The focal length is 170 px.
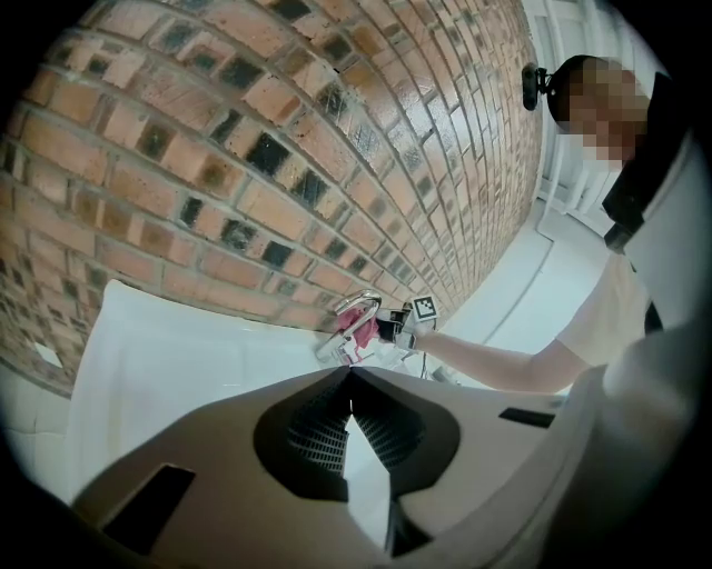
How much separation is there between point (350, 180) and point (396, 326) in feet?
1.167

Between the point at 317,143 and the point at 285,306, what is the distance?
31.7cm

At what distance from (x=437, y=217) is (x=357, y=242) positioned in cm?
26.7

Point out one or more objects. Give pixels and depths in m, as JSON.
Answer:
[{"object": "pink cloth", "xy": [367, 331], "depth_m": 0.437}]

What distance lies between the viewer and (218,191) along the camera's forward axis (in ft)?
0.558

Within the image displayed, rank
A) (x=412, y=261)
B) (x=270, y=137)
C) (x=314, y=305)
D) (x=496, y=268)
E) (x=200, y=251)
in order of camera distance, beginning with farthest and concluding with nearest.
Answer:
(x=496, y=268) → (x=412, y=261) → (x=314, y=305) → (x=200, y=251) → (x=270, y=137)

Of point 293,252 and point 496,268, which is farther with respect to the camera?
point 496,268

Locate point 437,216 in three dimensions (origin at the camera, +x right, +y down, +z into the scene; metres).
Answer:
(0.236, -0.189, 0.430)

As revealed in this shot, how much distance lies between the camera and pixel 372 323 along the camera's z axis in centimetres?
43.8

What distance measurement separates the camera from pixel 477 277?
1.135 meters

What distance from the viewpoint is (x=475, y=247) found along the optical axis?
2.433 ft

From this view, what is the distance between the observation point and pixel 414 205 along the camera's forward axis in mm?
361

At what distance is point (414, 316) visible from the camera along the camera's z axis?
1.324 ft

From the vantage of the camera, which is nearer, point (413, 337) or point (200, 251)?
point (200, 251)

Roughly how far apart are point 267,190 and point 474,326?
5.706ft

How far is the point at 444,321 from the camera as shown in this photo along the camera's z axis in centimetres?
141.4

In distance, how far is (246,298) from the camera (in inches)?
11.55

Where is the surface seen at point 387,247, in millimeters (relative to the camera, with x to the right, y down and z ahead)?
(82, -88, 407)
